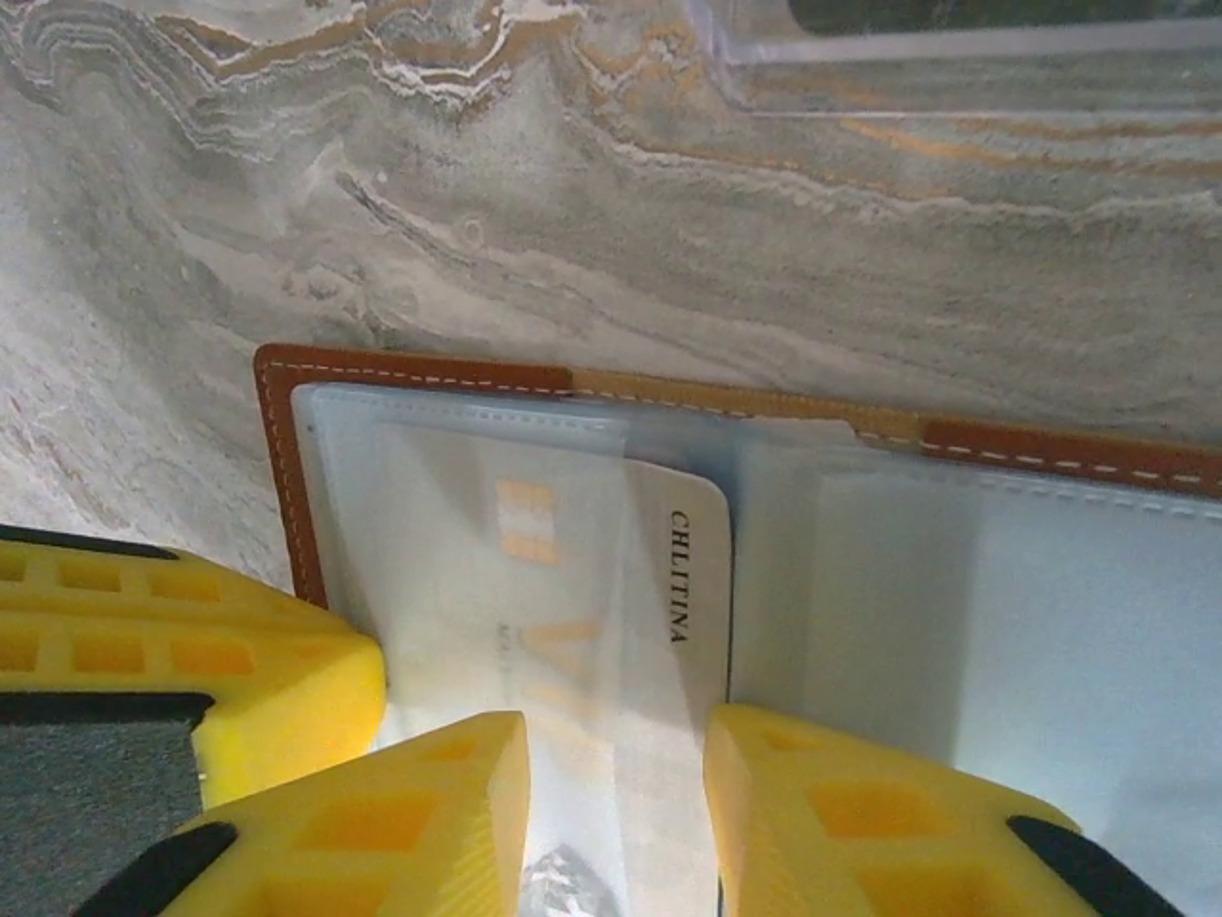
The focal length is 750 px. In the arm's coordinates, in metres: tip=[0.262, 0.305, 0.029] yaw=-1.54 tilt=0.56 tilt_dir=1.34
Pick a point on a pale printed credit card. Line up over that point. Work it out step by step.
Pale printed credit card: pixel (548, 583)
Spot straight below the gripper: (653, 706)
Error right in the picture: about -0.016 m
Error up in the picture: about 0.015 m
Picture right, in the arm's axes = (cos(yaw), sin(yaw)) = (cos(-1.54), sin(-1.54)) = (0.031, -1.000)
Picture up, in the arm's axes = (-sin(yaw), cos(yaw)) = (1.000, 0.031)
Move = error right * picture right + error up * picture up = -0.016 * (0.031, -1.000) + 0.015 * (1.000, 0.031) = (0.015, 0.016) m
Goal = tip + move = (0.262, 0.305) + (0.015, 0.016) = (0.277, 0.321) m
Length of the move = sqrt(0.015^2 + 0.016^2) = 0.022 m
Lined up before moving (within 0.02 m)? 0.022 >= 0.02, so no
